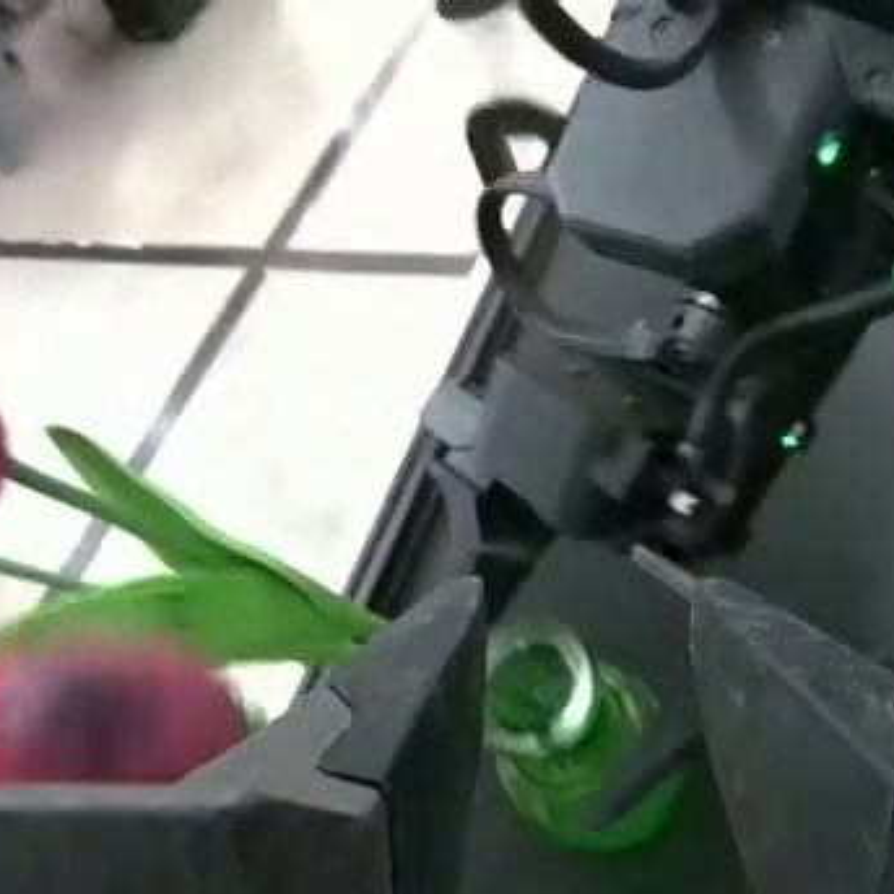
TCP approach distance the green vase at (573, 710): 14.7 centimetres
